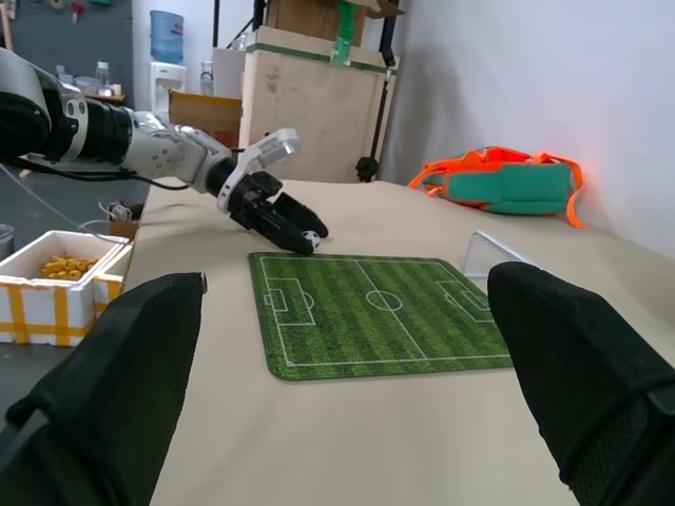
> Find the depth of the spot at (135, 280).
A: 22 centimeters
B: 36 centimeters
B
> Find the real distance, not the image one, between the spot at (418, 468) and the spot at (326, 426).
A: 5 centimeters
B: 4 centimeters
A
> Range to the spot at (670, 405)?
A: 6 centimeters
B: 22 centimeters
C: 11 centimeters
A
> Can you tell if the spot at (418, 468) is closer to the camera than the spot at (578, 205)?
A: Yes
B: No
A
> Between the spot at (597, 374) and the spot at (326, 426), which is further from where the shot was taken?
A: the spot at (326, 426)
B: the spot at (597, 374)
A
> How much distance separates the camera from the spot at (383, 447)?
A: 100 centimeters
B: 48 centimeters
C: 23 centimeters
C
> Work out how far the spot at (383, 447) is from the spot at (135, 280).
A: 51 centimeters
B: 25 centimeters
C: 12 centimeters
B
